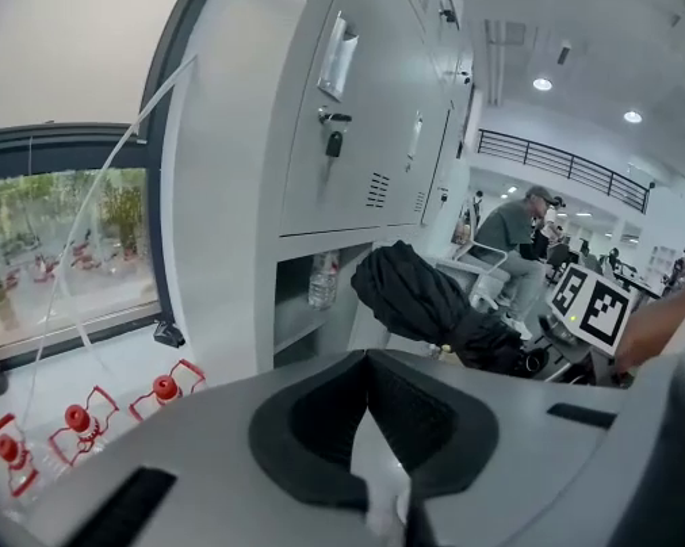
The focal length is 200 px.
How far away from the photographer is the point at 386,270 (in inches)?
9.21

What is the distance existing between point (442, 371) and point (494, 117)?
23.800 feet

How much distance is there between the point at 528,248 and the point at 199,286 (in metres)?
1.928

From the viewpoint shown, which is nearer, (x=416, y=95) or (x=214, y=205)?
(x=214, y=205)

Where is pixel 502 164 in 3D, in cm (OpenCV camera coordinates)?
(456.7, -306.4, 433.0)

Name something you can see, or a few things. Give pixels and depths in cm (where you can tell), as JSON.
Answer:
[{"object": "water bottle", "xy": [324, 279]}, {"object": "seated person", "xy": [521, 228], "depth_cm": 122.4}]

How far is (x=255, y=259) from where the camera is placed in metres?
0.213

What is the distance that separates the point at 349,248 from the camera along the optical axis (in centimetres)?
49.9

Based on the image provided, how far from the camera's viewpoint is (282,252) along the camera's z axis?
23.8cm

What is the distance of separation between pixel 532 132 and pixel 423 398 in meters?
7.283

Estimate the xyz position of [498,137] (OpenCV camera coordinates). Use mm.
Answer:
(4422, -3831, 4094)

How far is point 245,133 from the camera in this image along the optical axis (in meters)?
0.180

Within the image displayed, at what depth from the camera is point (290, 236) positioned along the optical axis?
238 millimetres

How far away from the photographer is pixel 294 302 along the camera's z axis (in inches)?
21.19

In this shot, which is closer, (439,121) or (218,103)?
(218,103)

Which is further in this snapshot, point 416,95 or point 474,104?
point 474,104

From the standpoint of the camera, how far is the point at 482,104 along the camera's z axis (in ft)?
12.920

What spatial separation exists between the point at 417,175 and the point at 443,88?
0.300 metres
